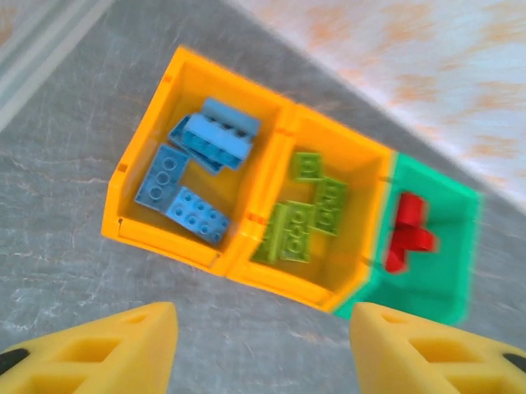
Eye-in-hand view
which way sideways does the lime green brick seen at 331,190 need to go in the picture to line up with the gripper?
Left.
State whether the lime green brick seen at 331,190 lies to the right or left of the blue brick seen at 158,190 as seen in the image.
Right.
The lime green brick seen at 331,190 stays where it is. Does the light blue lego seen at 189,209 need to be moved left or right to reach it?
Right.
